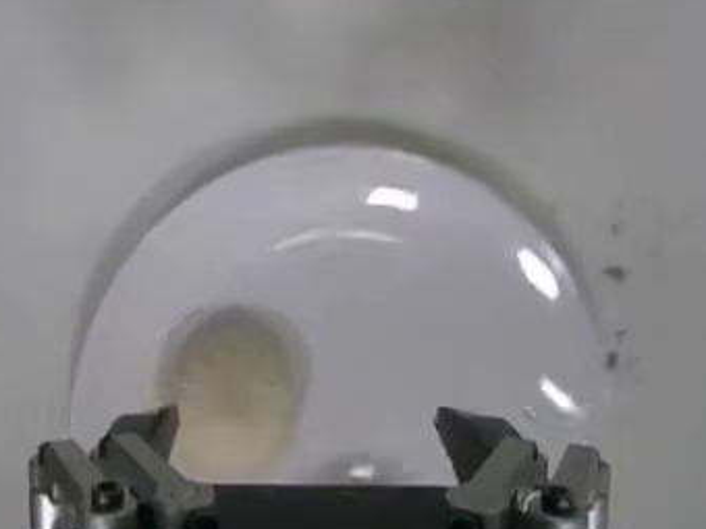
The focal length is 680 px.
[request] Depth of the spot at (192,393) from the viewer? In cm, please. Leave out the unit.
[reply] 39.0
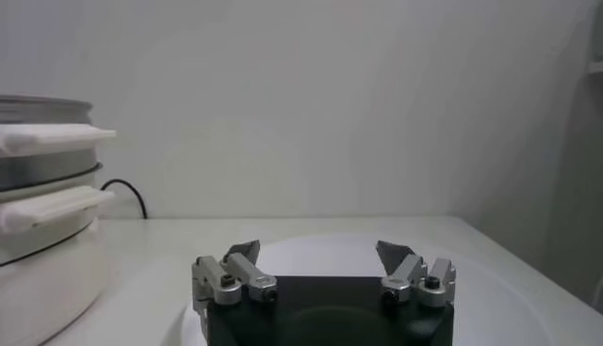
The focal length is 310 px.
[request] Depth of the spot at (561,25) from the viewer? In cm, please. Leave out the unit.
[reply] 55.6
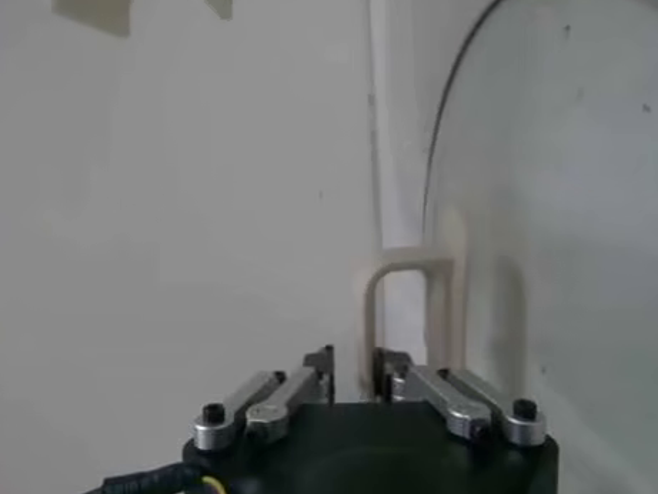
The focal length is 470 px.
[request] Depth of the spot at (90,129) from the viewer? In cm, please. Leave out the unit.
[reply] 54.8
